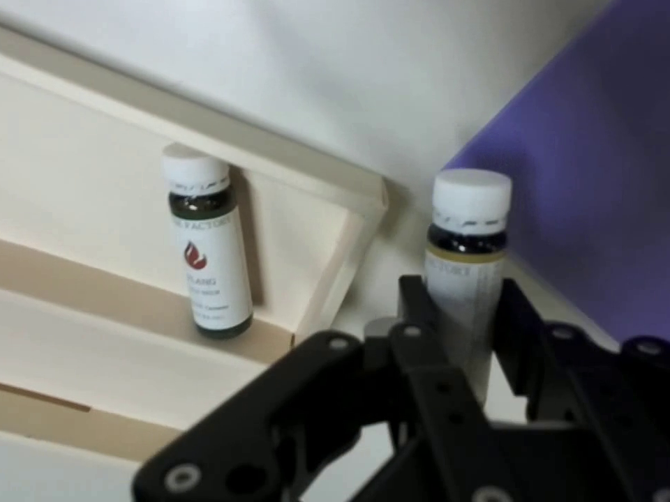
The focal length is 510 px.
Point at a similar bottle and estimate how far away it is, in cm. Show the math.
Pixel: (216, 268)
Edges: (177, 245), (241, 231)
Apparent size = √((241 - 177)² + (245 - 231)²) = 66 px
True size ≈ 2.3 cm
Distance = focal length × true size / apparent size = 510 × 2.3 / 66 = 17.8 cm
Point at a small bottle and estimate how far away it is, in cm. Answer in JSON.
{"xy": [470, 268], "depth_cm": 15.0}
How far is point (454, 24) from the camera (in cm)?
17.1
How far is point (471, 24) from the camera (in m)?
0.17
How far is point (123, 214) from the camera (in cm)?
20.6
